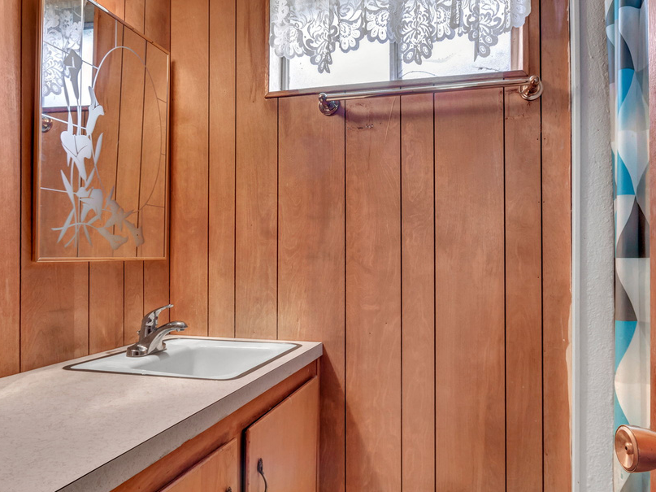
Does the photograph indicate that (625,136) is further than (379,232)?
No

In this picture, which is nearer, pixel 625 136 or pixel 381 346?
pixel 625 136

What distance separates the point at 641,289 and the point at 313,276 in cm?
96

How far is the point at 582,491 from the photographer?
4.77 ft

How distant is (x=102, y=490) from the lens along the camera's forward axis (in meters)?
0.65

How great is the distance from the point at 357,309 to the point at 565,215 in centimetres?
73

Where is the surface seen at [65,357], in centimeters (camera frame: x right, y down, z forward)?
(-75, 32, 133)

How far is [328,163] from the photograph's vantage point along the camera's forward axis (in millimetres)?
1694

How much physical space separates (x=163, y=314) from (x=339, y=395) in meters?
0.72

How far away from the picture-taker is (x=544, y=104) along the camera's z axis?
1.55 metres

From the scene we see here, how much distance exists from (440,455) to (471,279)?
0.59m

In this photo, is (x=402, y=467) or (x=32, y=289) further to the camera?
(x=402, y=467)

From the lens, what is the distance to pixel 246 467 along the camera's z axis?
1.09 m

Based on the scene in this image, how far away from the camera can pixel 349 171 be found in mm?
1676

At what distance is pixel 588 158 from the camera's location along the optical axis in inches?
57.8

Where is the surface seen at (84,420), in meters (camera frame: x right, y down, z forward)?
(-0.44, 0.31, 0.83)

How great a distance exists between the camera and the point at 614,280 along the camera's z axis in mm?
1417

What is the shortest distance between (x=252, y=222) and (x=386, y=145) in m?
0.55

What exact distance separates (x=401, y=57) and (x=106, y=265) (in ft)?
3.77

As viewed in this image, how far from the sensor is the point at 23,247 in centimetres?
121

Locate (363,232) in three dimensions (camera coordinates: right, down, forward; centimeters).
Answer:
(12, -5, 166)
